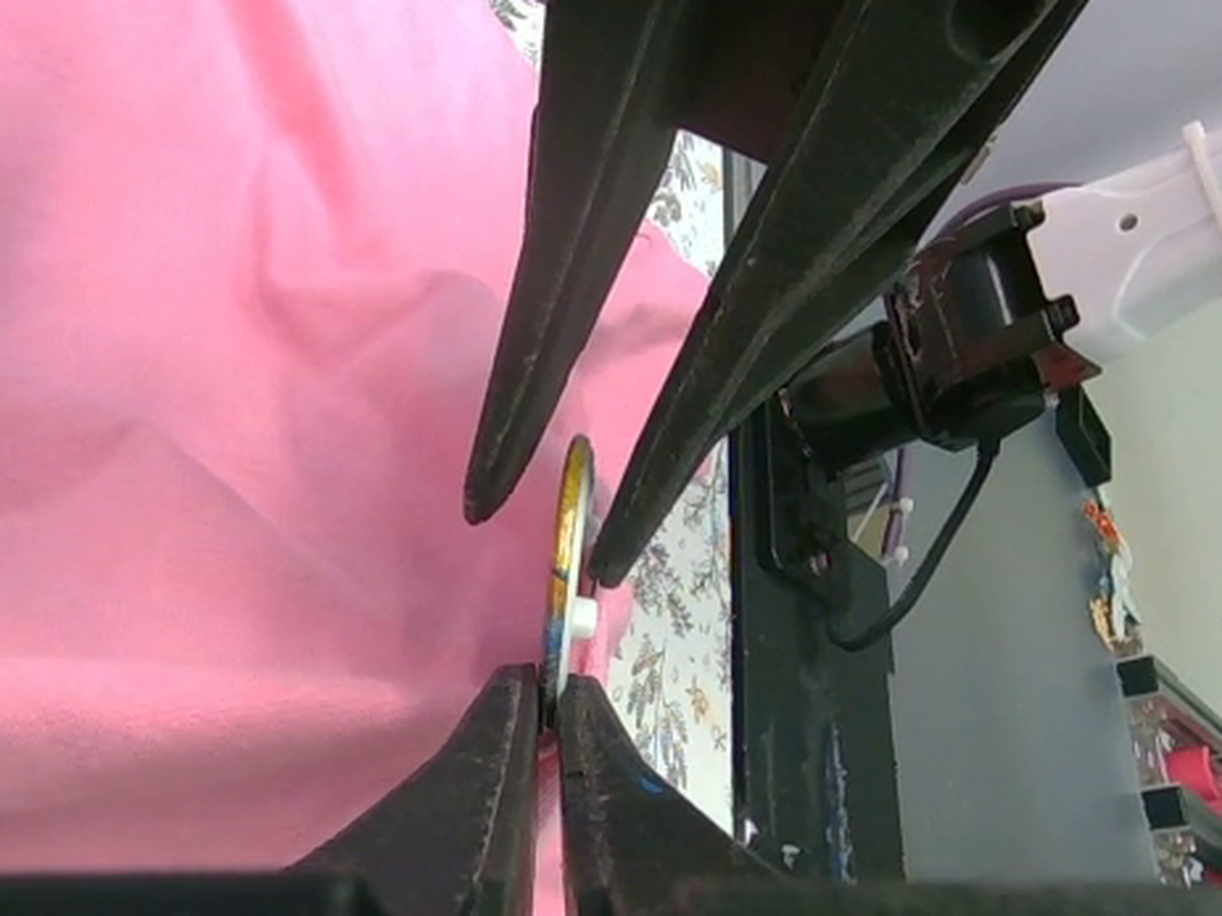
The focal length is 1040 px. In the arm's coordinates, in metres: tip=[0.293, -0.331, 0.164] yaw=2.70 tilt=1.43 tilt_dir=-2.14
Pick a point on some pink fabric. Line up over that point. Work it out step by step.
Pink fabric: pixel (130, 220)
Where the gripper would land: (151, 845)
Offset right in the picture ≈ -0.041 m
Offset up in the picture ≈ 0.168 m
Picture right, in the arm's axes = (cos(yaw), sin(yaw)) = (cos(2.70), sin(2.70)) = (-0.904, 0.427)
Picture up, in the arm's axes = (-sin(yaw), cos(yaw)) = (-0.427, -0.904)
Move = offset right × picture right + offset up × picture up = -0.041 × (-0.904, 0.427) + 0.168 × (-0.427, -0.904) = (-0.035, -0.169) m
Target = tip + move = (0.293, -0.331) + (-0.035, -0.169) = (0.258, -0.500) m
Length of the move = √((-0.035)² + (-0.169)²) = 0.173 m
Lined up before the move (within 0.02 m)? 0.173 ≥ 0.02, so no
